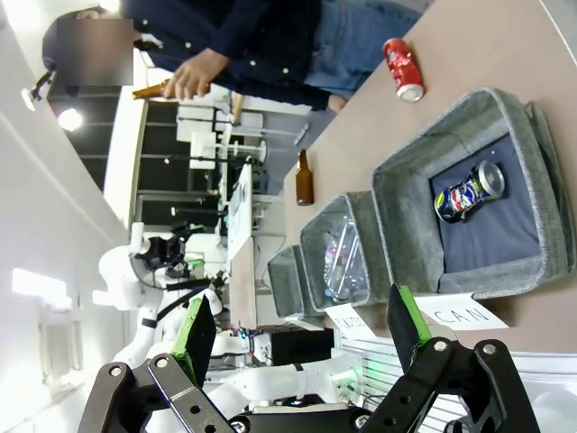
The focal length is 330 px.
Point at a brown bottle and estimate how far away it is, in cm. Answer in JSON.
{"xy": [305, 193], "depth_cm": 106.4}
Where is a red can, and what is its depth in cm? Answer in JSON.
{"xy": [407, 77], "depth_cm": 52.5}
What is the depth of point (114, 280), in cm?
78.6
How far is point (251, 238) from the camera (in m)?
2.222
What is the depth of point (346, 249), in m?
0.761
